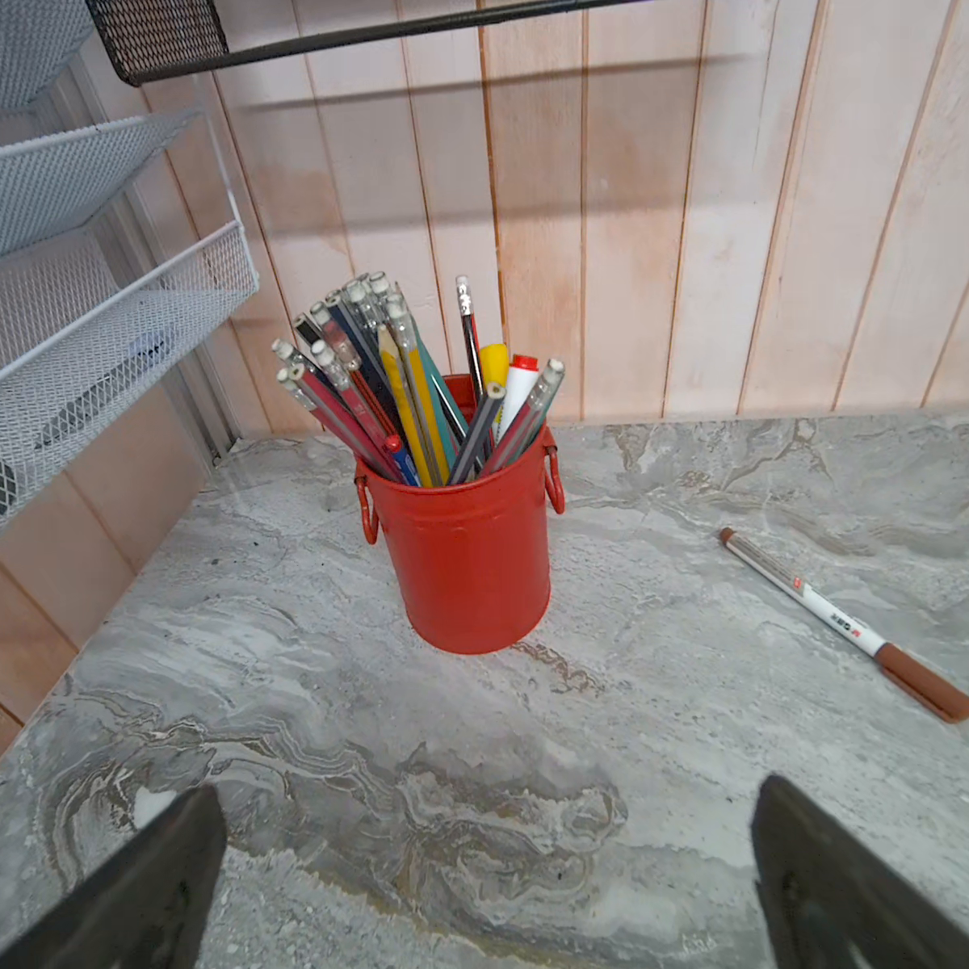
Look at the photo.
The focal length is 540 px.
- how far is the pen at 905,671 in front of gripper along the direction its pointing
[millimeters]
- About 134 millimeters.
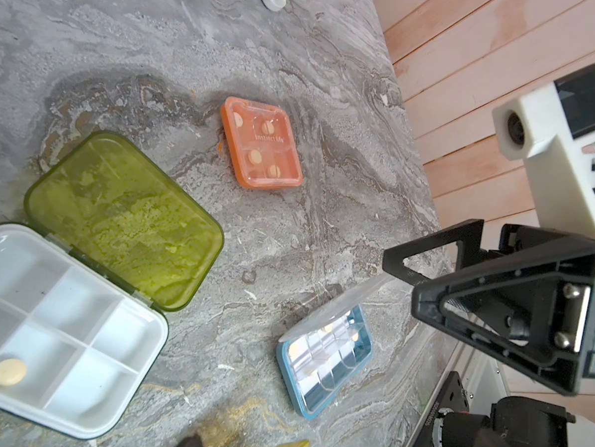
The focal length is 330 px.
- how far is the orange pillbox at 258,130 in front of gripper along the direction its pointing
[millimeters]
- About 228 millimeters.
